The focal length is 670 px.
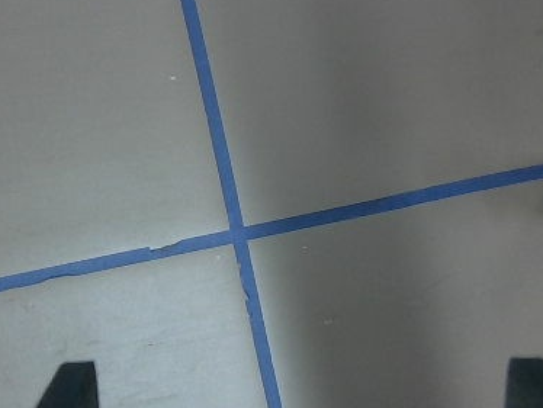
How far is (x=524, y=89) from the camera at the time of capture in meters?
0.466

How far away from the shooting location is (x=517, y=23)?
0.465 metres

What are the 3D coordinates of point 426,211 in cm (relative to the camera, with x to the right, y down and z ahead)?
(10.7, 0.5, 47.0)

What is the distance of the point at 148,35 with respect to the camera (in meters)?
0.464

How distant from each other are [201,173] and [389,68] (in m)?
0.148

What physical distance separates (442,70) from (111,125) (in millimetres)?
231

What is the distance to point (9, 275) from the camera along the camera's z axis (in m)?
0.470

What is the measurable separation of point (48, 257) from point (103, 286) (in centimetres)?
4.4

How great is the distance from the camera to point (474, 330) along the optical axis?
0.474 metres

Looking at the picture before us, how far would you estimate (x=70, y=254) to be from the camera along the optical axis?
470mm

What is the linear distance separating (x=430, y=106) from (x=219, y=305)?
0.658 ft

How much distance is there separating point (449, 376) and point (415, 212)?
0.118 metres

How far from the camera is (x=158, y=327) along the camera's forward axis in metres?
0.473

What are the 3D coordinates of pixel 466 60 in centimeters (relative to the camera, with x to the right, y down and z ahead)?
(13.3, -9.8, 46.6)

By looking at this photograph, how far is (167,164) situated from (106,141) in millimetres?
46

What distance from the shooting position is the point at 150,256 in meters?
0.471

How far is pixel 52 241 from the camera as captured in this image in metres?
0.470

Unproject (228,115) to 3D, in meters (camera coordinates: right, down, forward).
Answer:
(-0.030, -0.061, 0.467)
